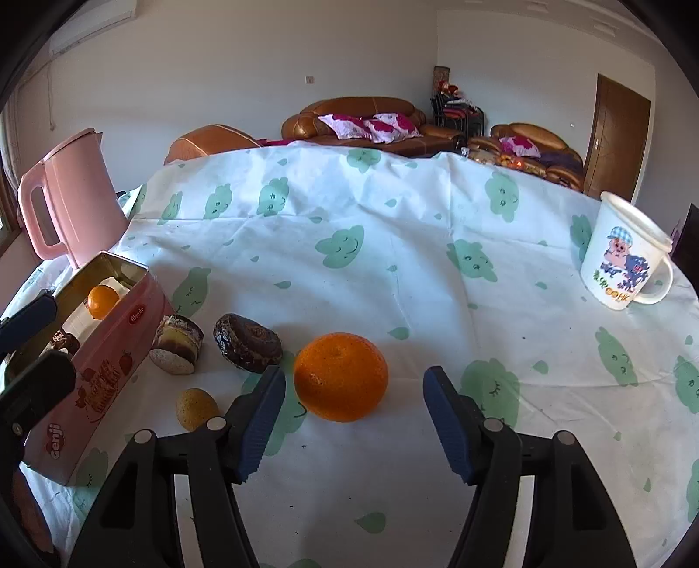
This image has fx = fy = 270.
Query: Keeping the cut stub @ (x=178, y=340) where it is, which way must the orange @ (x=340, y=371) be moved to reach it, right or left?
Result: left
Query: Does the orange @ (x=340, y=371) exceed the width that fits between gripper fingers opened to 3 centimeters? (yes/no)
Result: yes
